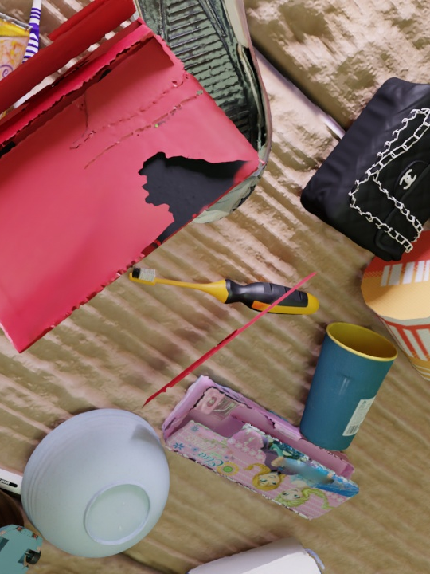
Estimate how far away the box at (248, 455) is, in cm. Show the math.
Edge pixels: (175, 406), (351, 497)
Actual span ≈ 21.2 cm
Span in the image = √((351 − 175)² + (497 − 406)²) = 198 px
Focal length ≈ 730 px
Distance from the camera = focal length × actual span ÷ span in the image = 730 × 21.2 ÷ 198 = 78.2 cm
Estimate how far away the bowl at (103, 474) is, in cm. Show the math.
Edge pixels: (21, 483), (170, 483)
Actual span ≈ 14.5 cm
Span in the image = 170 − 21 = 149 px
Distance from the camera = focal length × actual span ÷ span in the image = 730 × 14.5 ÷ 149 = 71.0 cm
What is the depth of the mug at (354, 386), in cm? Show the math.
Edge pixels: (368, 329), (311, 443)
Actual span ≈ 13.5 cm
Span in the image = √((368 − 311)² + (443 − 329)²) = 127 px
Distance from the camera = focal length × actual span ÷ span in the image = 730 × 13.5 ÷ 127 = 77.6 cm
